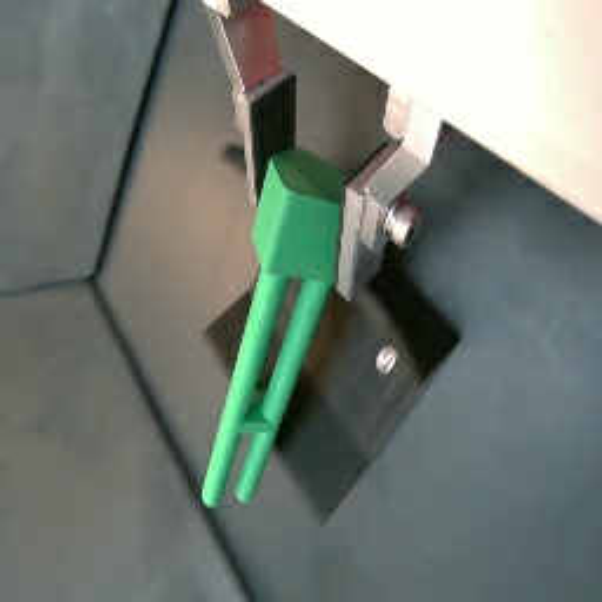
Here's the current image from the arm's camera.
- far object pixel <116, 511> vs pixel <558, 537>: pixel <116, 511>
- depth at pixel <299, 67>: 235 mm
- depth to pixel <90, 250>: 376 mm
- pixel <45, 170> camera range: 341 mm
- pixel <558, 537> to pixel <45, 170> straight line: 434 mm
- distance from camera to pixel <149, 92>: 323 mm
- viewer distance to pixel <90, 36>: 297 mm
- pixel <116, 511> distance from pixel <299, 67>: 304 mm
